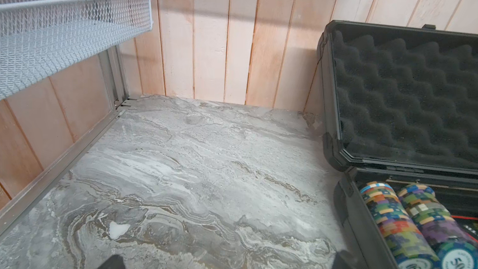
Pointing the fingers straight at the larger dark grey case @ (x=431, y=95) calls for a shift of 29.0 centimetres to the right and 0.6 centimetres up.
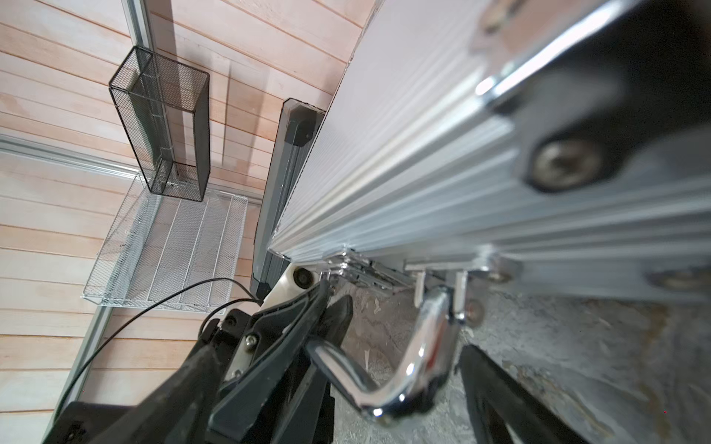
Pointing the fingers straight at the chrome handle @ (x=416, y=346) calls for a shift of 2.0 centimetres to the right and 2.8 centimetres up.
